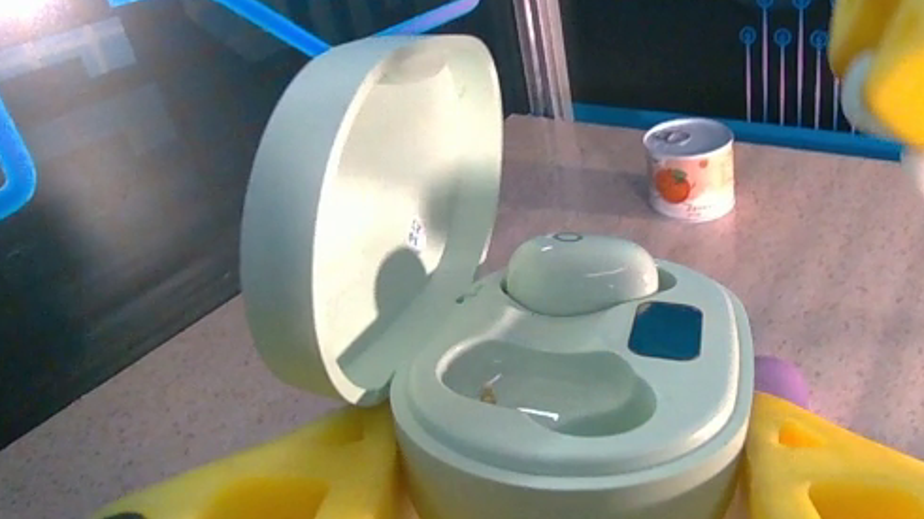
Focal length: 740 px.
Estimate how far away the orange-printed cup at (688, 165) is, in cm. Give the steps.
Physical size ≈ 9.0 cm
Edge pixels: (687, 119), (691, 221)
Size in the image = √((691 - 687)² + (221 - 119)²) = 102 px
Depth = focal length · physical size / size in the image = 740 · 9.0 / 102 = 65.3 cm
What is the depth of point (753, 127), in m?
0.797
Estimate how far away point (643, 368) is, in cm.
8.0
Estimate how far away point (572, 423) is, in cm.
7.5
